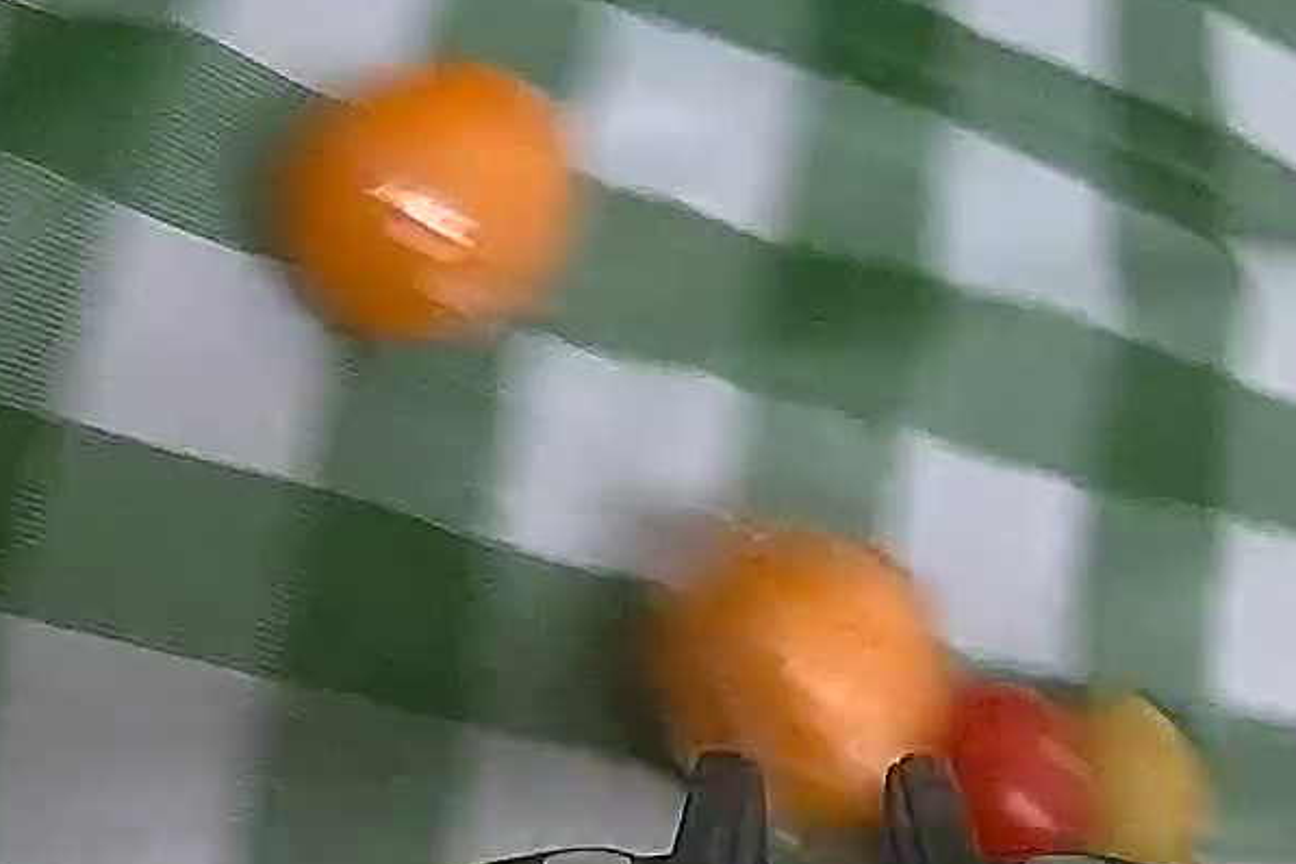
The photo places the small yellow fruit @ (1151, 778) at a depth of 22.6 cm.
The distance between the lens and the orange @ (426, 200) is 19.2 cm.
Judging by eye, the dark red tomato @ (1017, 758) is 20.9 cm from the camera.
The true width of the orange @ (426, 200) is 3.9 cm.
